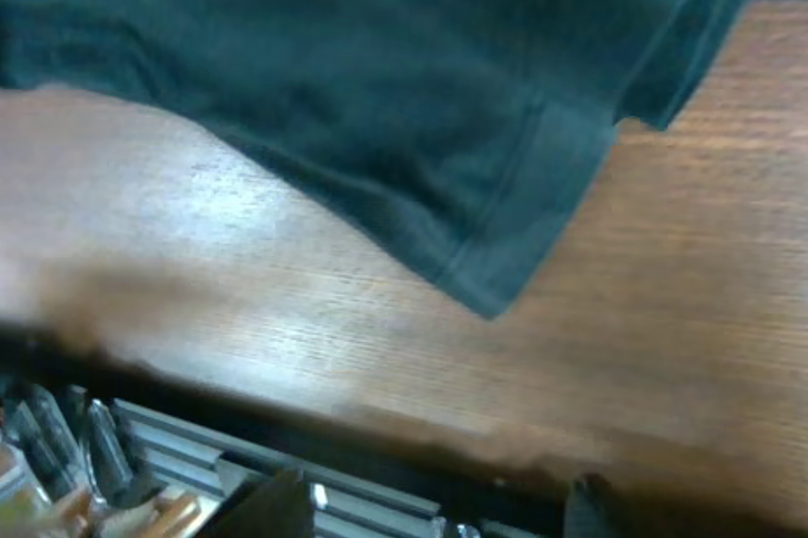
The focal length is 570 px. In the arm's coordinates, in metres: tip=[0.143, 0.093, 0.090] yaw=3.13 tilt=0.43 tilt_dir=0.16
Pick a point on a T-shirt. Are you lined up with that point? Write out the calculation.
T-shirt: pixel (426, 93)
Spot straight below the gripper: (578, 257)
Error right in the picture ≈ -0.053 m
Error up in the picture ≈ 0.045 m
Picture right, in the arm's axes = (cos(yaw), sin(yaw)) = (cos(3.13), sin(3.13)) = (-1.000, 0.012)
Picture up, in the arm's axes = (-sin(yaw), cos(yaw)) = (-0.012, -1.000)
Move = error right × picture right + error up × picture up = -0.053 × (-1.000, 0.012) + 0.045 × (-0.012, -1.000) = (0.052, -0.046) m
New position = tip + move = (0.143, 0.093) + (0.052, -0.046) = (0.195, 0.047) m
Distance to move = √(0.052² + (-0.046)²) = 0.069 m
Lined up (within 0.02 m)? 0.069 ≥ 0.02, so no
